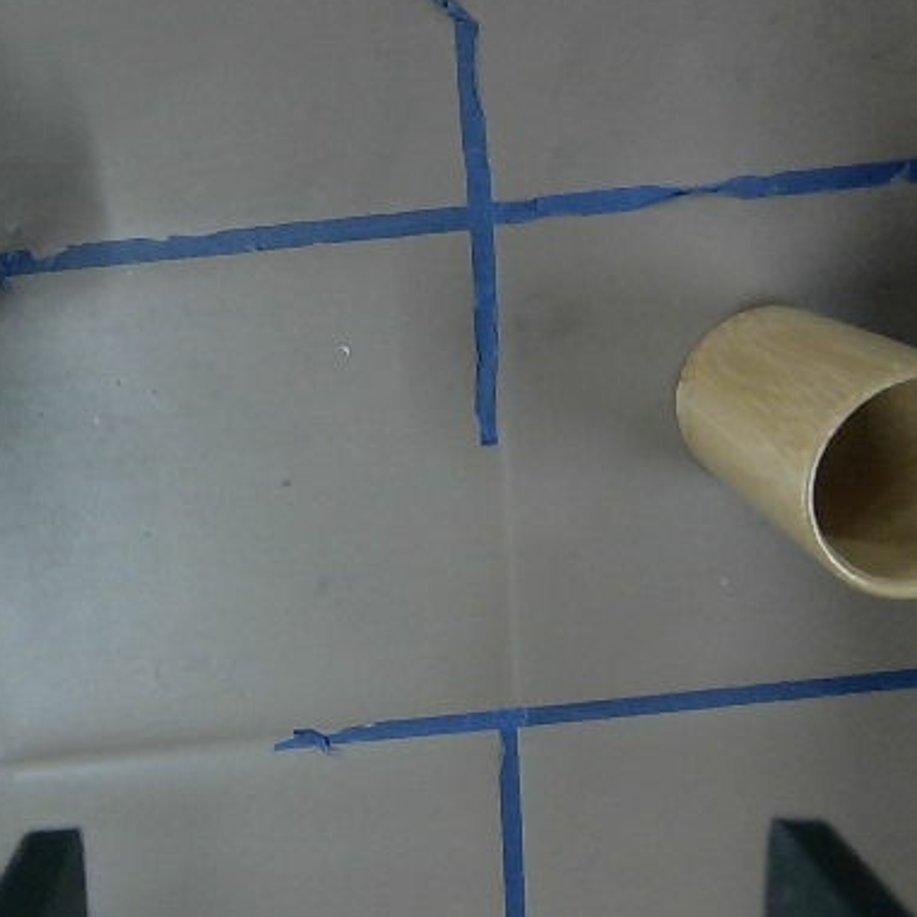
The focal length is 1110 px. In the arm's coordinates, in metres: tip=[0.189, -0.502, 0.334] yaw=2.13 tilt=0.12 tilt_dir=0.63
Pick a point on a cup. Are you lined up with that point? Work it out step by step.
Cup: at (886, 453)
Where the gripper would land: (359, 417)
Gap right in the picture ≈ 0.212 m
Gap up in the picture ≈ -0.010 m
Picture right, in the arm's axes = (cos(yaw), sin(yaw)) = (cos(2.13), sin(2.13)) = (-0.531, 0.848)
Picture up, in the arm's axes = (-sin(yaw), cos(yaw)) = (-0.848, -0.531)
Move = gap right × picture right + gap up × picture up = 0.212 × (-0.531, 0.848) + (-0.010) × (-0.848, -0.531) = (-0.104, 0.185) m
New position = tip + move = (0.189, -0.502) + (-0.104, 0.185) = (0.085, -0.317) m
Distance to move = √((-0.104)² + 0.185²) = 0.212 m
Lined up (within 0.02 m)? 0.212 ≥ 0.02, so no
